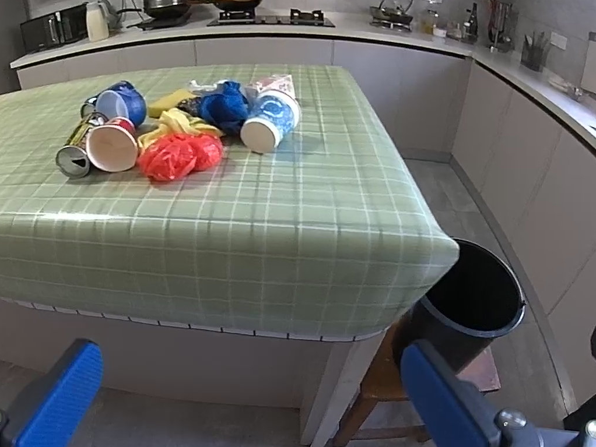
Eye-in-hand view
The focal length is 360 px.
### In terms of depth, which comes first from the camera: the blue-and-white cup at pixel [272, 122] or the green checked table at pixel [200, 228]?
The green checked table.

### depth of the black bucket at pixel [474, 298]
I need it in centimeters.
60.5 centimeters.

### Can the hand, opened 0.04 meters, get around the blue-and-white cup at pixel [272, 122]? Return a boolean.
False

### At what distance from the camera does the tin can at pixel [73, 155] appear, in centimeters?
39.0 centimeters.

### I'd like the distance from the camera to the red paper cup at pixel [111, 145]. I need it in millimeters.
391 millimeters.

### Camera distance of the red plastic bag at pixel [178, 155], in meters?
0.361 meters.

